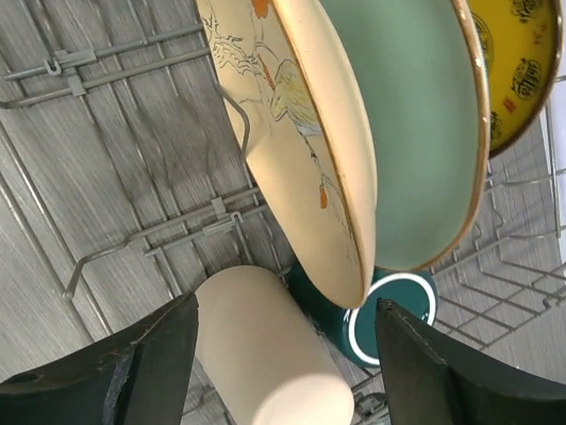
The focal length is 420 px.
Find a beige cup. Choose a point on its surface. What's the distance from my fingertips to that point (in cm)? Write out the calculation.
Where the fingertips would meet: at (285, 305), depth ≈ 14.9 cm
Beige cup: at (276, 368), depth ≈ 21.8 cm
Ahead = object depth - fingertip depth = 21.8 - 14.9 = 6.9 cm
Right of the fingertips ≈ -0.6 cm
Down from the fingertips ≈ 4.1 cm
Total distance = sqrt(ahead^2 + right^2 + down^2) = sqrt(6.9^2 + (-0.6)^2 + 4.1^2) = 8.0 cm
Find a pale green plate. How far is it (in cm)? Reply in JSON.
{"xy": [409, 117], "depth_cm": 19.7}
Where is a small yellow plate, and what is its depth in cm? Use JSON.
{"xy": [515, 64], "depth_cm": 25.0}
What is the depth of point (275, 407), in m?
0.21
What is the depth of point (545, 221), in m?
0.46
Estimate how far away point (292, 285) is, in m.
0.34
